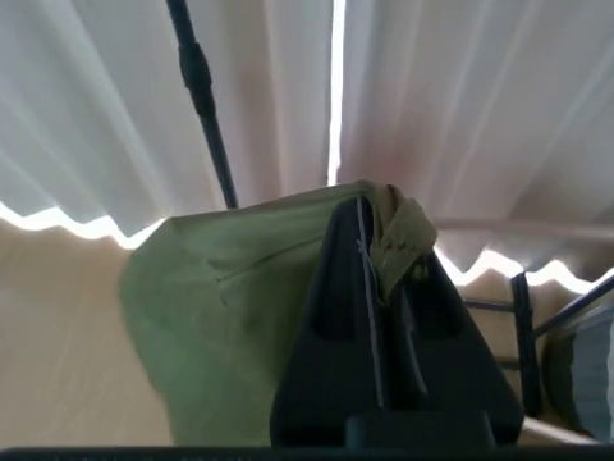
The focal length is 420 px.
The estimated depth of point (322,135) from the camera is 33 in.
Point (202,192) lies at roughly 45 in from the camera.
The distance between the camera and point (301,67) comes out to 28 in.
Comparing point (494,270) and point (545,131), the more distant object is point (494,270).
From the lens, point (111,190) is about 46 in away.
